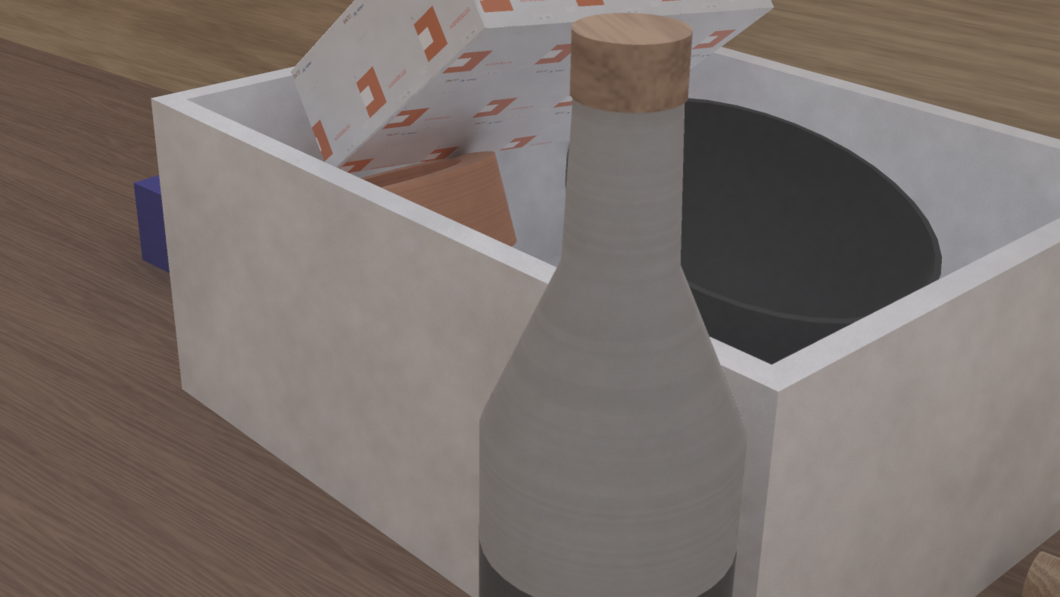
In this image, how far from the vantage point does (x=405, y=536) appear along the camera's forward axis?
2.121 ft

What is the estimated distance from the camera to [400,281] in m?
0.588

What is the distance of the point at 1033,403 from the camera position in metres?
0.597

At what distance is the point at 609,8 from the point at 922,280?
7.67 inches

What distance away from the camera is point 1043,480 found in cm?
63.6

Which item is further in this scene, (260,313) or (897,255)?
(260,313)

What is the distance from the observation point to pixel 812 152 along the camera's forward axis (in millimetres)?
640

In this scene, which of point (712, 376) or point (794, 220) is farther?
point (794, 220)

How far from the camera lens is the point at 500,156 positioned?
0.876 metres

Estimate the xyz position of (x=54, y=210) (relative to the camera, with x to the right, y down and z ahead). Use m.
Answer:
(-0.347, -0.064, 1.012)

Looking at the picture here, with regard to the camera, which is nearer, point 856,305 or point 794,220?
point 856,305

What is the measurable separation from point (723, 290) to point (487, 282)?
0.125 meters

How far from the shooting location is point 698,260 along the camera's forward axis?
2.067 ft

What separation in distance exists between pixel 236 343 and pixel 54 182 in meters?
0.422

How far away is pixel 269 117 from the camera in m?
0.746

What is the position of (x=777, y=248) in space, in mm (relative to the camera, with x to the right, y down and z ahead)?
(114, -23, 641)

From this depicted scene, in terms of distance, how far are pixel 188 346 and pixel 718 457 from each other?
455 millimetres

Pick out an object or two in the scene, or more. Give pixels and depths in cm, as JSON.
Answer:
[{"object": "bottle", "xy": [615, 361], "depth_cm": 35.8}]
